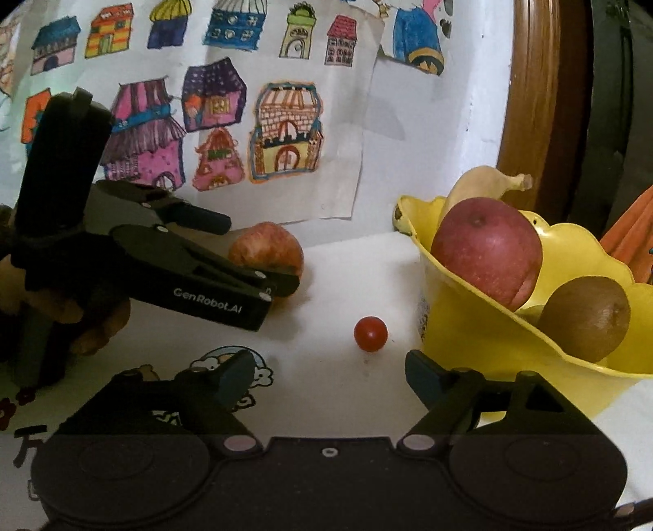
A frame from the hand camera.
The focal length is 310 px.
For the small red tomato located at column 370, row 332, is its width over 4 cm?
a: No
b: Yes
a
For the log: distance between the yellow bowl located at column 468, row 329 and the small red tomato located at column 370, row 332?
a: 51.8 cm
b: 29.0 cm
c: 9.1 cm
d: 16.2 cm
c
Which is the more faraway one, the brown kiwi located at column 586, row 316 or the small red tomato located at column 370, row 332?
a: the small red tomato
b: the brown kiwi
a
